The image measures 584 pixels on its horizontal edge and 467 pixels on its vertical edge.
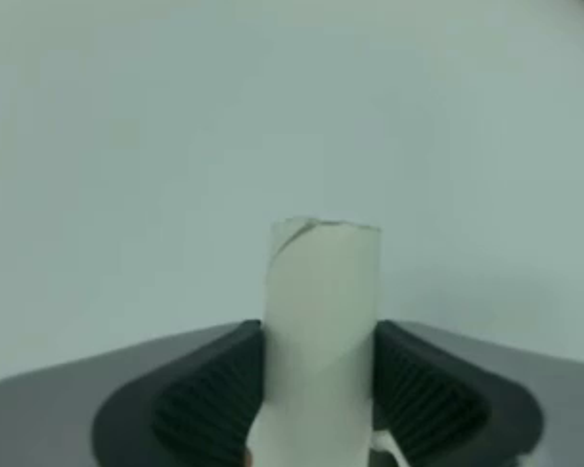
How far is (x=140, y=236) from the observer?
256 mm

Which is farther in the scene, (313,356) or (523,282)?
(523,282)

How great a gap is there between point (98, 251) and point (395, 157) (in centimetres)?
32.1

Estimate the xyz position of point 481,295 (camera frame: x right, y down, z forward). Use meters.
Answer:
(0.233, 0.086, 0.320)

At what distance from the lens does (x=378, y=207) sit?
0.985ft

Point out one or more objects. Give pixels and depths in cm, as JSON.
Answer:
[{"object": "tube", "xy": [318, 299], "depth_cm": 10.7}]

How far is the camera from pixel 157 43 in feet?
0.880

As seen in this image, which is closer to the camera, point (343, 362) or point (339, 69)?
point (343, 362)

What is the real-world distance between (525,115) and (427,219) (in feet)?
1.000

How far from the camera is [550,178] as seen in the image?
1.208ft

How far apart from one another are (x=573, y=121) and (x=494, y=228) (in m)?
0.403

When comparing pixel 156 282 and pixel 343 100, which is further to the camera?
pixel 343 100

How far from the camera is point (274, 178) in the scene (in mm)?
282

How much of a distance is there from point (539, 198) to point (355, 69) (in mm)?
349

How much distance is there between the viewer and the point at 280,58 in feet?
0.962

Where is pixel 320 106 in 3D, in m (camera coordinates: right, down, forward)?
(0.030, -0.141, 0.297)

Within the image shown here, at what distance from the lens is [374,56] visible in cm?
31.9

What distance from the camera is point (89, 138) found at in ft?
0.822
